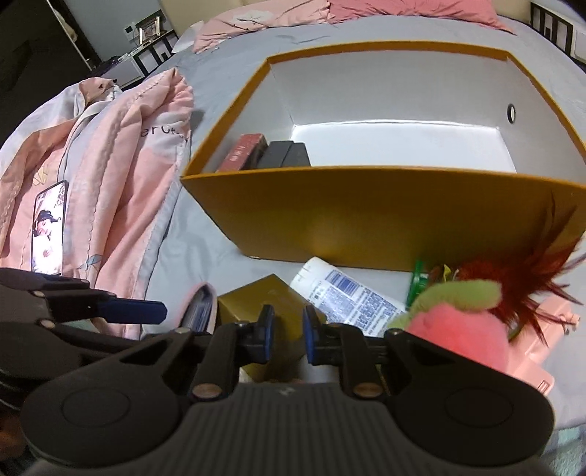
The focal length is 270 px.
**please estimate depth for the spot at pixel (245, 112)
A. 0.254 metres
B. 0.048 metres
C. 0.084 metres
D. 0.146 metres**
A

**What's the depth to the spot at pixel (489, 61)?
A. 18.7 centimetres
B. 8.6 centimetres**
A

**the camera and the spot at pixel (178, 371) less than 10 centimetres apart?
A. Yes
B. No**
A

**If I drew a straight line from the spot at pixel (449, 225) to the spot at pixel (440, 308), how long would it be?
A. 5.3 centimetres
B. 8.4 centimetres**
A

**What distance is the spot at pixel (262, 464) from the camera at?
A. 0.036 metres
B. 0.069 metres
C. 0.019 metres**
A

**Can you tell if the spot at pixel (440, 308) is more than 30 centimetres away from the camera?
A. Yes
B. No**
B

